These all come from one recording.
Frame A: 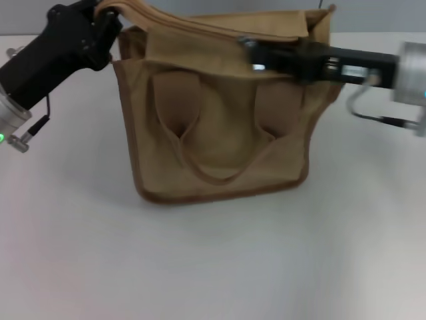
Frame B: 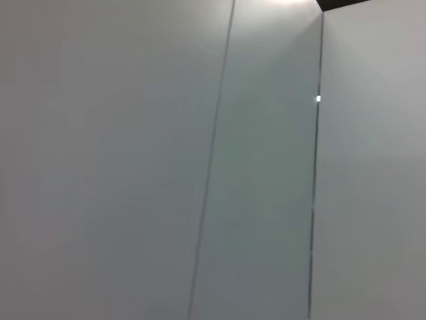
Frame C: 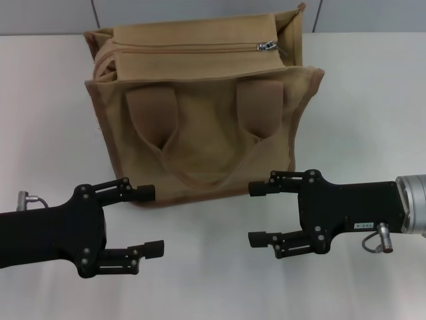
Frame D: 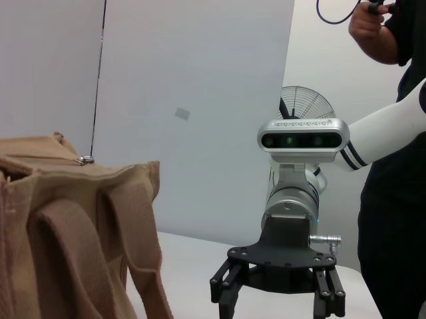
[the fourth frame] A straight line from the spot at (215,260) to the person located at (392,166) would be 48.8 cm long.
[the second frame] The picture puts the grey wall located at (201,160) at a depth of 56.9 cm.
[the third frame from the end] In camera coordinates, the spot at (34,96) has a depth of 36.8 cm.
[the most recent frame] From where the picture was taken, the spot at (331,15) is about 214.6 cm away.
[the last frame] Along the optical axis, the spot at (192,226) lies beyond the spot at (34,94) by 20.2 cm.
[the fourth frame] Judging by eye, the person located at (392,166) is 96.4 cm from the camera.
